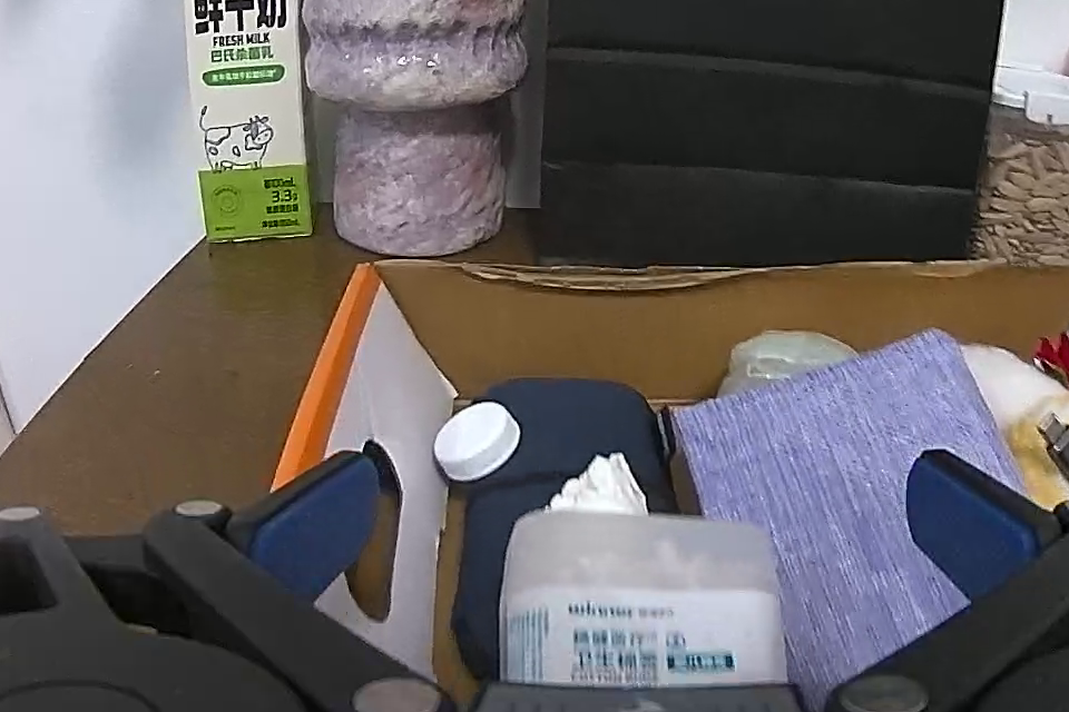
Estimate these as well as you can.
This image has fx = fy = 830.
In the image, the milk carton located at (247, 66) is, relative to the tissue pack, on the left.
Carrying the tissue pack to the purple cloth located at (852, 488) means a horizontal move to the right in the frame.
direction to move the tissue pack to reach the orange-rimmed cardboard box located at (340, 355), left or right: left
In distance from the camera, the milk carton located at (247, 66) compared with the tissue pack is farther.
Compared with the orange-rimmed cardboard box located at (340, 355), the milk carton located at (247, 66) is, in distance from the camera, farther.
the navy pouch is the destination; in depth from the camera, the milk carton located at (247, 66) goes closer
Compared with the white cap located at (476, 441), the milk carton located at (247, 66) is, in distance from the camera, farther.
Horizontally in the image, the milk carton located at (247, 66) is, relative to the white cap located at (476, 441), to the left.
